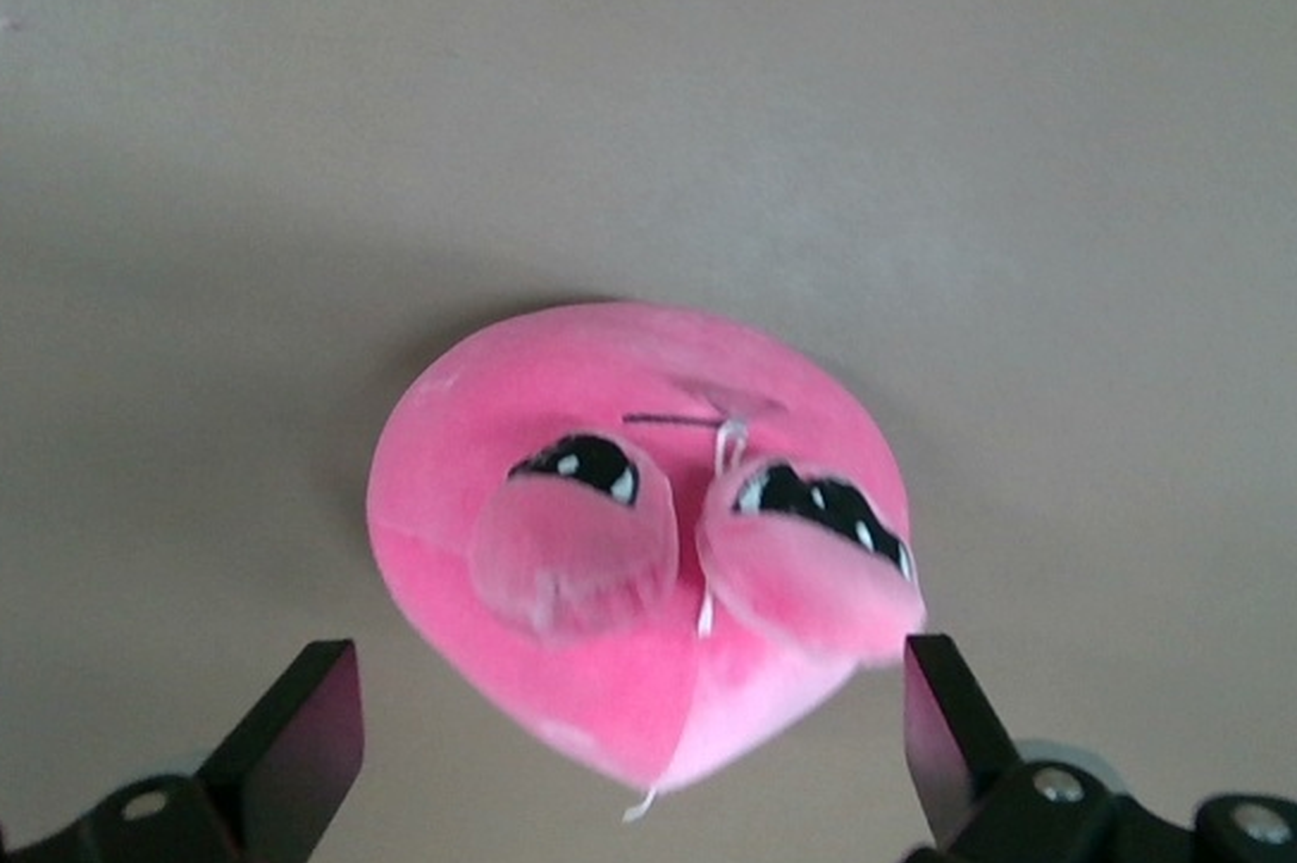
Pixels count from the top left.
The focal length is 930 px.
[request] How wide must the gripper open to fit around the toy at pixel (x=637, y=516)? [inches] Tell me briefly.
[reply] 6.1 inches or so.
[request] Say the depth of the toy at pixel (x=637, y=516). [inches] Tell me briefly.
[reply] Maybe 8.1 inches.
